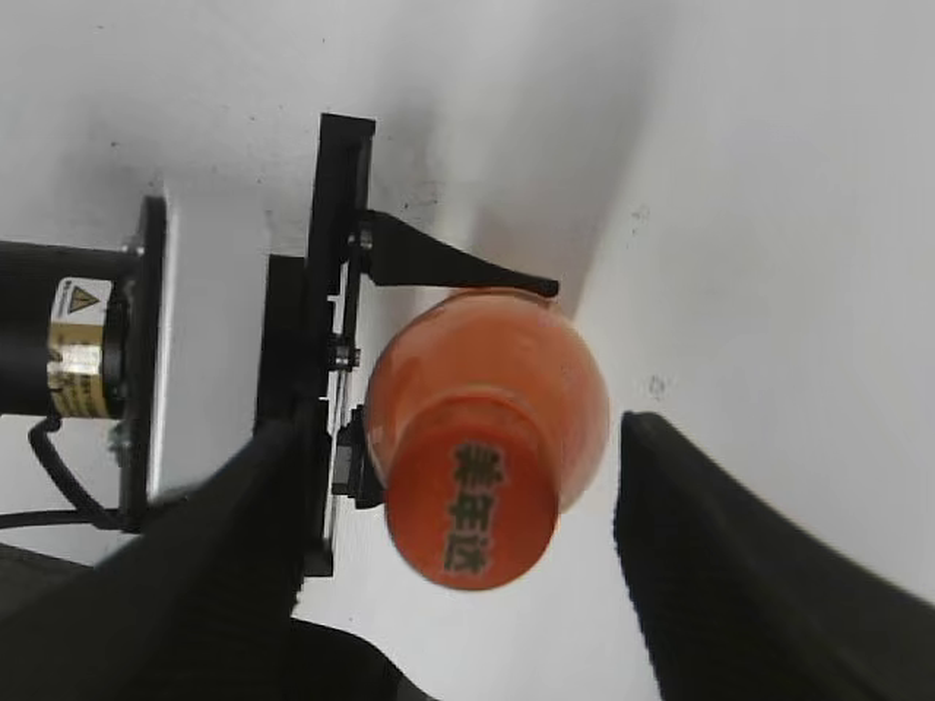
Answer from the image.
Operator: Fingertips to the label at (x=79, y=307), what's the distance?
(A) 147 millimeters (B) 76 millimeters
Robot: A
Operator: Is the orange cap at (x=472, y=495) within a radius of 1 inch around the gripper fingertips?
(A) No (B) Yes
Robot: B
